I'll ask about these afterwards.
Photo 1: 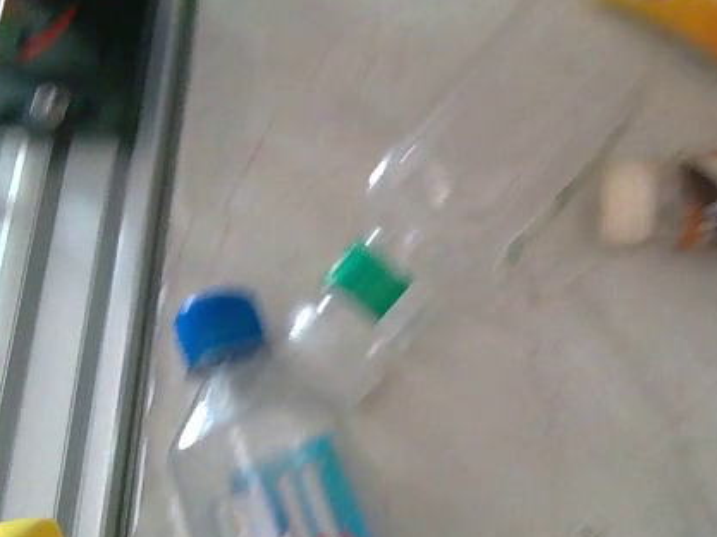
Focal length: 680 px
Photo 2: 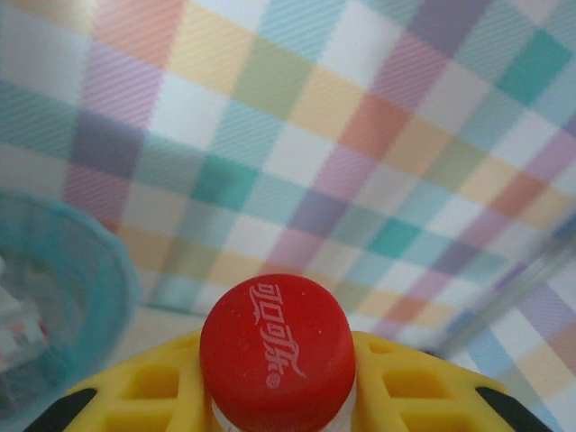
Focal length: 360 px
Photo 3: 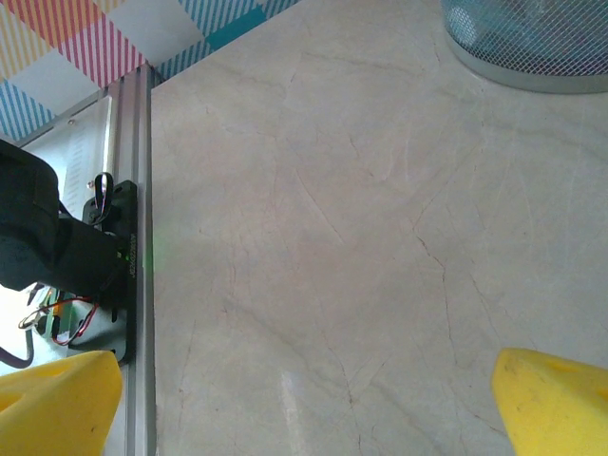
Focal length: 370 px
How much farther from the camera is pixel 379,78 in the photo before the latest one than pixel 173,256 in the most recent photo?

0.156 m.

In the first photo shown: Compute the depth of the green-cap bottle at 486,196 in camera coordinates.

0.279 m.

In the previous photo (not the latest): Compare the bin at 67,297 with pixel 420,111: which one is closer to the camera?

The bin at 67,297.

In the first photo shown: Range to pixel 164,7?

0.334 m.

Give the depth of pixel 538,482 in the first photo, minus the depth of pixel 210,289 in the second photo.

-0.458 m.

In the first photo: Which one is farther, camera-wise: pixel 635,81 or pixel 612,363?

Pixel 635,81.

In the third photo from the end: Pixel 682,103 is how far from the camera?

0.290 m.

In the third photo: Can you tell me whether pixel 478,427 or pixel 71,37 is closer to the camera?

Pixel 478,427.

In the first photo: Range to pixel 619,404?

0.245 m.

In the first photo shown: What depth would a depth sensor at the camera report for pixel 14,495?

0.248 m.

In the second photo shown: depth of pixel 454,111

0.549 m.

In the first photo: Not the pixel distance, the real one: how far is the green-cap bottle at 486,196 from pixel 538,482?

0.116 m.

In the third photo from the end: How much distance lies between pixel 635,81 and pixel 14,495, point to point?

0.303 m.

